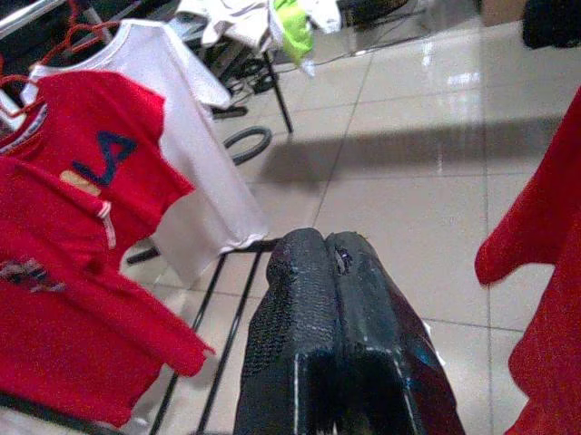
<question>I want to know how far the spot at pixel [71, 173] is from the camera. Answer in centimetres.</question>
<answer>It's about 70.0cm away.</answer>
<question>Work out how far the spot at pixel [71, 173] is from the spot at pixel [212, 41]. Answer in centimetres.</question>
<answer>Just about 41.6cm.</answer>
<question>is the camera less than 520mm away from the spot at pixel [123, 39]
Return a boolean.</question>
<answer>False</answer>
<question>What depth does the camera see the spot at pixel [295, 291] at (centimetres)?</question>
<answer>Looks like 6.7cm.</answer>
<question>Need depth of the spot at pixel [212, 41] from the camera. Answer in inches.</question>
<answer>Maybe 32.2in.</answer>
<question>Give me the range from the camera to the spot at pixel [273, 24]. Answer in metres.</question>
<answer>Looks like 0.751m.</answer>
